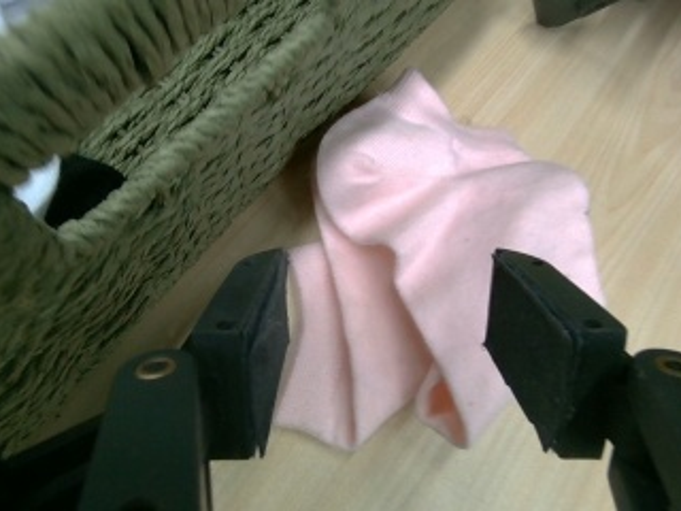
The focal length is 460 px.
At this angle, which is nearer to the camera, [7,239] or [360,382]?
[7,239]

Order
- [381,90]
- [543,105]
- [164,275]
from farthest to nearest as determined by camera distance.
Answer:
[543,105] → [381,90] → [164,275]

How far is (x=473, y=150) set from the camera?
19.4 cm

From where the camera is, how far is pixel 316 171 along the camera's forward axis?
17.7cm

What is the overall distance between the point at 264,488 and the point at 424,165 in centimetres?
13.1

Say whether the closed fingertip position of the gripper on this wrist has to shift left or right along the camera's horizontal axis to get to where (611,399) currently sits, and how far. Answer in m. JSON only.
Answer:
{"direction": "right", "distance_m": 0.032}

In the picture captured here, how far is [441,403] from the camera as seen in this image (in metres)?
0.163

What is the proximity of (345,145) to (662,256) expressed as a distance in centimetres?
16.6

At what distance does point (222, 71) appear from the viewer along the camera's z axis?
7.22 inches

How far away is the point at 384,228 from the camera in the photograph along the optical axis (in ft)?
0.565

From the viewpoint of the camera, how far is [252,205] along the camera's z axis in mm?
178

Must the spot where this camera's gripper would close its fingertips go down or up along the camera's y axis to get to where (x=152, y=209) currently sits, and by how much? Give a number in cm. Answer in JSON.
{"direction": "up", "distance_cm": 1.8}

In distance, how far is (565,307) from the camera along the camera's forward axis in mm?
76

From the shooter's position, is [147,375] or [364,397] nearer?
[147,375]

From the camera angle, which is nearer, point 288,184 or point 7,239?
point 7,239

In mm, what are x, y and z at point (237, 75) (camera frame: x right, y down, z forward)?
(-41, -72, 184)

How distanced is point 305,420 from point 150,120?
0.406 ft

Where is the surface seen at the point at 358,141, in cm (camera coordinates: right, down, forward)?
(0.7, -4.3, 17.4)

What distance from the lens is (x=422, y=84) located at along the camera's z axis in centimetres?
19.7

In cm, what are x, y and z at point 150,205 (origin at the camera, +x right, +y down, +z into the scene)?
(-4.4, -1.2, 10.7)

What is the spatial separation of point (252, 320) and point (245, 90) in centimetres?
6.4

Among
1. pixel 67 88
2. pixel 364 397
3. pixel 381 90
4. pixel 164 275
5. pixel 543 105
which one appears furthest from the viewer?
pixel 543 105

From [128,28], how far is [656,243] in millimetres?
243

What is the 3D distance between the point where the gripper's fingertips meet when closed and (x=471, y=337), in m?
0.065

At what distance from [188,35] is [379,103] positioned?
0.127 meters

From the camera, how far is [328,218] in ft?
0.573

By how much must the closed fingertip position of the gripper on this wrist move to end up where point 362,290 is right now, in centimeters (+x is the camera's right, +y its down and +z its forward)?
(-0.2, 0.6, 6.1)
